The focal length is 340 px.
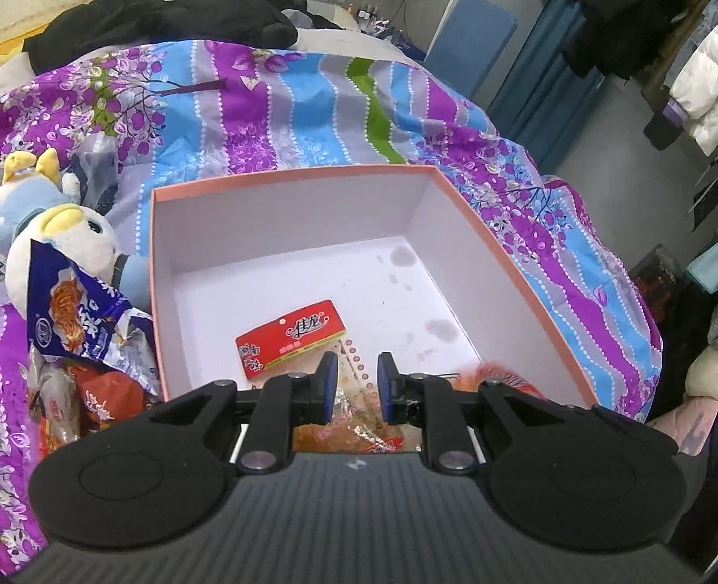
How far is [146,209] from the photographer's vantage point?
34.7 cm

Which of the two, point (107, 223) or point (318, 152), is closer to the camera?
point (107, 223)

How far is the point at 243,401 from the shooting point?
0.297 ft

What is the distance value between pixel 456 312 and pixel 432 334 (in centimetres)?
4.4

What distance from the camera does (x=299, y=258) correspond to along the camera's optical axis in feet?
1.289

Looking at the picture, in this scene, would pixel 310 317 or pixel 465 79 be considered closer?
pixel 310 317

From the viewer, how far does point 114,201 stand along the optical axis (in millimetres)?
338

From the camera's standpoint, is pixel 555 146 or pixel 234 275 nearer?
pixel 234 275

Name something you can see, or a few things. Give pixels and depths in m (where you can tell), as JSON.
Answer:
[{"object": "plush duck", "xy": [59, 234]}, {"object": "open box", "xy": [291, 179], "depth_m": 0.310}, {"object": "blue snack bag", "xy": [76, 309], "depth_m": 0.199}, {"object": "red-topped clear snack packet", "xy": [289, 338]}]

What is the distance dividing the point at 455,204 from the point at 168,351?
31.7 centimetres

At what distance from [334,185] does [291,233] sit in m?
0.075

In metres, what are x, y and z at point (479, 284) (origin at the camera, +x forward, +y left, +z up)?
(0.352, -0.133, -0.002)

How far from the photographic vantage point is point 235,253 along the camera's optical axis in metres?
0.354

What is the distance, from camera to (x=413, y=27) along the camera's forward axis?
4.765 feet

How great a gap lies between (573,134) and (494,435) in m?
2.293

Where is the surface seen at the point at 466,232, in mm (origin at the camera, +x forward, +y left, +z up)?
(353, -119, 55)

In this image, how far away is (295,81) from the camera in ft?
1.607

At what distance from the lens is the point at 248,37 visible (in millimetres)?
518
